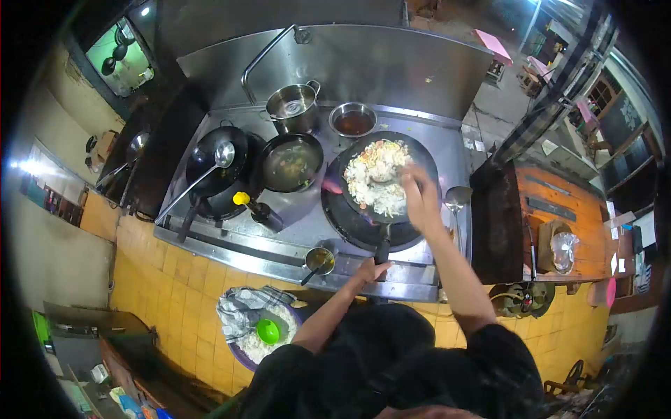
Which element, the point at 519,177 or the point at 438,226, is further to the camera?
the point at 519,177

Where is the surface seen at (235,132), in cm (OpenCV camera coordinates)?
(-48.3, -35.3, 84.2)

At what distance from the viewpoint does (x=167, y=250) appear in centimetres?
159.7

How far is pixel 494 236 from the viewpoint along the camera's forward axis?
34.75 inches

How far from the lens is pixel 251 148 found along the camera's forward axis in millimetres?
857

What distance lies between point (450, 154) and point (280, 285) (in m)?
1.263

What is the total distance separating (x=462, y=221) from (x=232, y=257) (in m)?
0.932

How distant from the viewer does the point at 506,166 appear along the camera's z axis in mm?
791

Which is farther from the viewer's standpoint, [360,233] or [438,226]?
[360,233]

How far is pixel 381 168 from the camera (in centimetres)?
81.0

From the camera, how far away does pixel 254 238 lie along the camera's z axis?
823 mm

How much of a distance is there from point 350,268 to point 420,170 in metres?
0.497

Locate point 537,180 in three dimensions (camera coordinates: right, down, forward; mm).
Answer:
(894, -138, 676)

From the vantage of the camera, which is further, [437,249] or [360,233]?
[360,233]

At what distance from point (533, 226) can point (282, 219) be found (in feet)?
3.416

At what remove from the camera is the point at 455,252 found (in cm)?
34.3

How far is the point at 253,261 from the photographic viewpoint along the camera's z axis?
744 millimetres

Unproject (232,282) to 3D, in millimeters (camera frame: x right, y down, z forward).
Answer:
(-837, 541, 1423)

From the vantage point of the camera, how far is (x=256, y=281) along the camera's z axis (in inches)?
55.30

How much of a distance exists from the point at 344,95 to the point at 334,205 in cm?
60.9

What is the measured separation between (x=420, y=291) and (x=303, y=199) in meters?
0.569
